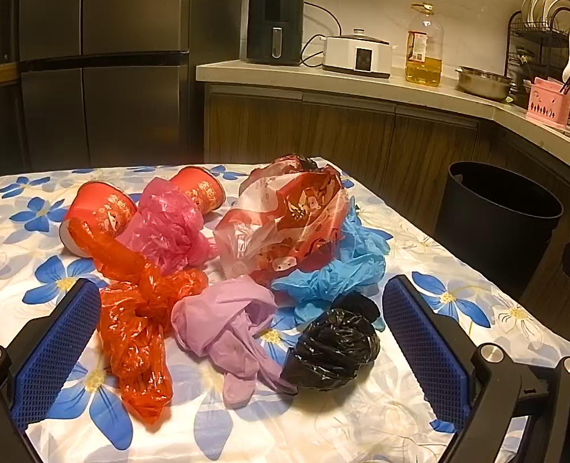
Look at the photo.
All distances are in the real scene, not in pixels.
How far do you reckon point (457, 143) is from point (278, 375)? Approx. 1.018m.
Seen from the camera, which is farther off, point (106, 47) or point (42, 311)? Point (106, 47).
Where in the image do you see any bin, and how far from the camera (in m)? (495, 222), 0.423m
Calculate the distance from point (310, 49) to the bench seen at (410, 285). I'd need a view that shows the bench, and this one doesn't.
